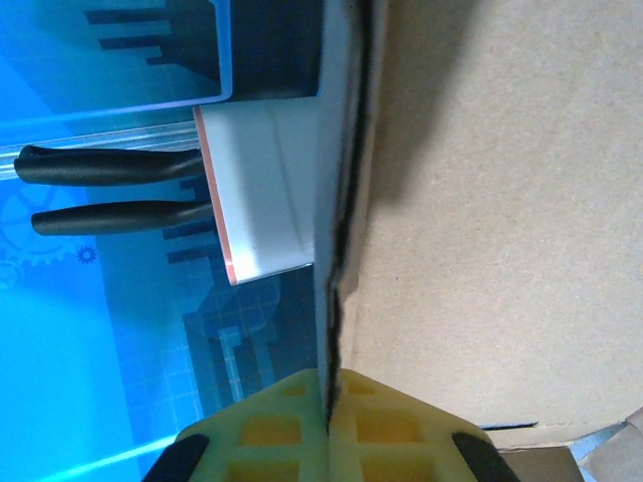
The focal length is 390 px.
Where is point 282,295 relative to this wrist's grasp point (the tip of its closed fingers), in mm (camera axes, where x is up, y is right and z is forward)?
(-56, -73, 612)

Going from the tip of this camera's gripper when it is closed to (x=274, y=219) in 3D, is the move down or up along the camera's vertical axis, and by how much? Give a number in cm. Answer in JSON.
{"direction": "up", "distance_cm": 5.2}

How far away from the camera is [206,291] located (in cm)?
67.9

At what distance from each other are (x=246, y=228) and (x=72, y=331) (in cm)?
52.9

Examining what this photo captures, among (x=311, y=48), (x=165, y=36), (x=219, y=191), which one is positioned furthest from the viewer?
(x=311, y=48)

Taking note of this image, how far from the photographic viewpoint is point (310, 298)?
0.715 m

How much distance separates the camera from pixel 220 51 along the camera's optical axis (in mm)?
531

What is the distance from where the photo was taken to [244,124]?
0.271 meters

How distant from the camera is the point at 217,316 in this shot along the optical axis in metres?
0.676

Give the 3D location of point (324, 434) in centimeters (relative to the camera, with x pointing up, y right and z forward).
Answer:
(-3.2, 0.0, 6.5)

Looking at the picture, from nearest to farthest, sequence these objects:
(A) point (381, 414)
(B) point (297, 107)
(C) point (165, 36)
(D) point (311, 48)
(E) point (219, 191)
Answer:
(A) point (381, 414)
(E) point (219, 191)
(B) point (297, 107)
(C) point (165, 36)
(D) point (311, 48)

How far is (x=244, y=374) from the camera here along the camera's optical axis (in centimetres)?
66.9

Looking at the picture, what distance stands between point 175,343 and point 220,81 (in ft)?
1.407

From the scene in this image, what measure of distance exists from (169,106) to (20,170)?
43.1cm

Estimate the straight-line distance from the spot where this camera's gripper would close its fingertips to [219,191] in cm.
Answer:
19.3

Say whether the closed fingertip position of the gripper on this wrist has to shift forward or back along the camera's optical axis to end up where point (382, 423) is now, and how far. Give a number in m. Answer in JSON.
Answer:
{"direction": "back", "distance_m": 0.020}

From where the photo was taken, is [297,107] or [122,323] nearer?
[297,107]

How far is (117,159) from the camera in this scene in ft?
0.895

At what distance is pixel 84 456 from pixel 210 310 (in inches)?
11.26

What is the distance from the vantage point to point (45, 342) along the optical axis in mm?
616

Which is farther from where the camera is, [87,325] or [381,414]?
[87,325]

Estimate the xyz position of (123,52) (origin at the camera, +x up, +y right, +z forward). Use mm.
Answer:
(243, -252, 491)

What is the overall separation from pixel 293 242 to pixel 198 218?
0.294ft

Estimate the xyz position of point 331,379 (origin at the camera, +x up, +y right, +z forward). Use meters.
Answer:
(-0.025, 0.002, 0.074)

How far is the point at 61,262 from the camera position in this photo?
25.21 inches

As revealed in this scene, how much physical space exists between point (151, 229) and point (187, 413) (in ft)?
1.500

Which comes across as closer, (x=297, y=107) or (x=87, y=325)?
(x=297, y=107)
